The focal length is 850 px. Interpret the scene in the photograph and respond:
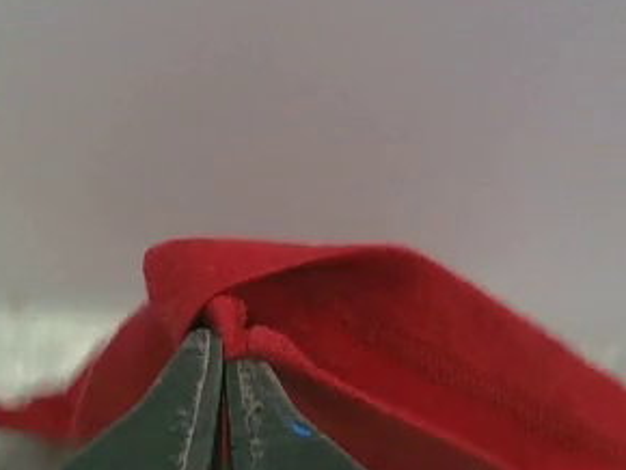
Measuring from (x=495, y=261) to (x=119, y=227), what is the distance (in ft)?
1.052

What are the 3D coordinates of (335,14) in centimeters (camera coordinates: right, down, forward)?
(1.3, -13.8, 53.5)

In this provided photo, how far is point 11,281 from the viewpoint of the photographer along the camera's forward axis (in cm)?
66.5

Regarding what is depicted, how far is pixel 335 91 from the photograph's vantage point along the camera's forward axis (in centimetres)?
57.9

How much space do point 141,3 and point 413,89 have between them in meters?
0.194

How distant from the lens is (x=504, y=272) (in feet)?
2.472

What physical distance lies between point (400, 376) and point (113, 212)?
1.597ft

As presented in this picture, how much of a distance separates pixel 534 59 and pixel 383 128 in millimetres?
110

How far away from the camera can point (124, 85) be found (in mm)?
548

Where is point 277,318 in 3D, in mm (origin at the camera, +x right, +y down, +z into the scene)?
(-7, 16, 166)

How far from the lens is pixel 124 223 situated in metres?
0.639

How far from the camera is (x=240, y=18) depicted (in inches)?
20.72

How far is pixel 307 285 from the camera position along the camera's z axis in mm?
168

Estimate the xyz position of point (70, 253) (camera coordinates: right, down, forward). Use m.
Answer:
(-0.192, 0.015, 0.654)

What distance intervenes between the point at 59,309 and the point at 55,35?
10.30 inches

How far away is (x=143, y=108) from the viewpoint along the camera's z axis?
1.849 feet

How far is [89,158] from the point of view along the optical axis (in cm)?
58.6
